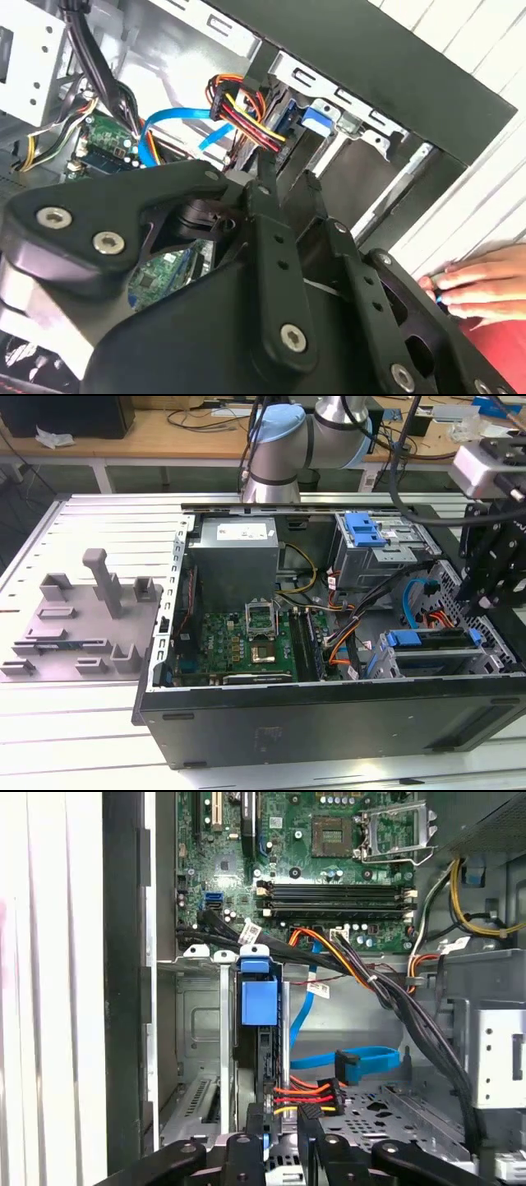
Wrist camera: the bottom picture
(1) Measure the straight-line distance from the drive cage @ column 222, row 1038 to the point at column 405, row 909.
1. 23cm 2. 44cm
Solution: 1.
(2) Measure the straight-line distance from the point at column 148, row 993 to the point at column 78, row 1174.
1. 56cm 2. 30cm 3. 16cm
Solution: 2.
(3) Measure the straight-line distance from the point at column 418, row 928 to the point at column 412, row 901.
1. 2cm 2. 3cm
Solution: 2.
